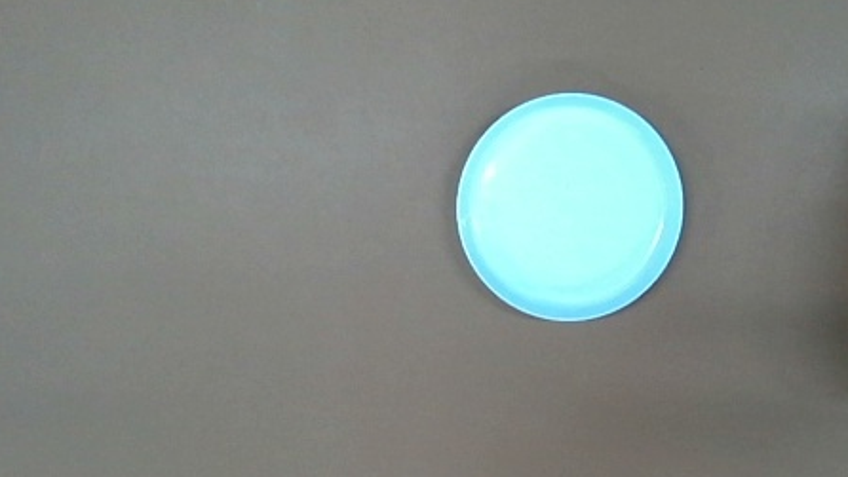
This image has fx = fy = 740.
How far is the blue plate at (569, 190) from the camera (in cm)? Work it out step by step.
Physical size: about 18.5 cm
Opposite edges: (569, 94), (569, 320)
Apparent size = 320 - 94 = 226 px
Distance from the camera = focal length * physical size / apparent size = 740 * 18.5 / 226 = 60.6 cm
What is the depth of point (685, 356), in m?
0.64
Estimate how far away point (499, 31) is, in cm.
60.3
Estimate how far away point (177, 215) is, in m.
0.64
